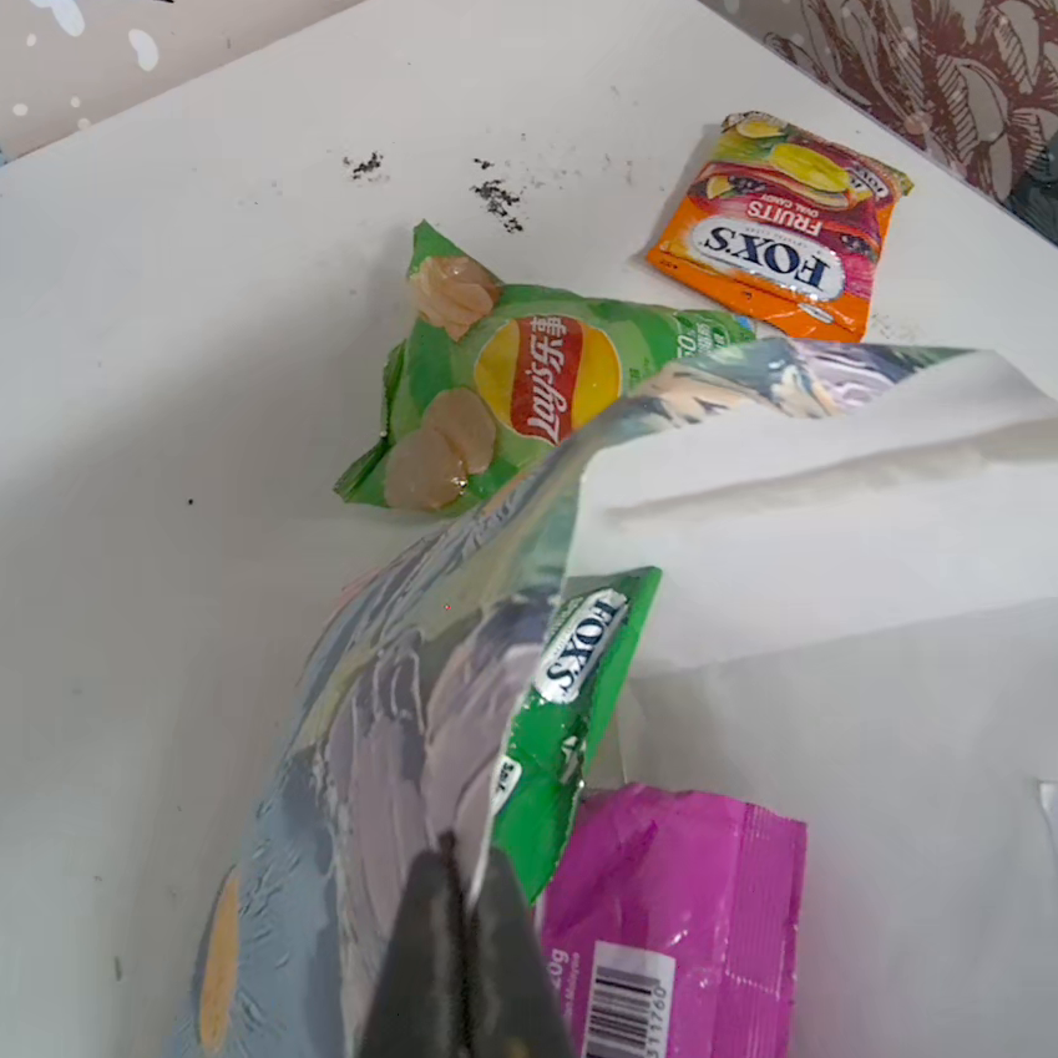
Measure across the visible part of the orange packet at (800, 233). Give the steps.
True size ≈ 12.2 cm
Edge pixels: (690, 187), (875, 265)
Apparent size = √((875 - 690)² + (265 - 187)²) = 201 px
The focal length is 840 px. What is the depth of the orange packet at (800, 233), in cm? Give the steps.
Depth = focal length × true size / apparent size = 840 × 12.2 / 201 = 51.0 cm
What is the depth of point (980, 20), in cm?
60.0
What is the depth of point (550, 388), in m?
0.412
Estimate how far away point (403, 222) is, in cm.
54.4
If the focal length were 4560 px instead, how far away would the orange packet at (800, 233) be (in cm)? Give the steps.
Depth = focal length × true size / apparent size = 4560 × 12.2 / 201 = 276.8 cm
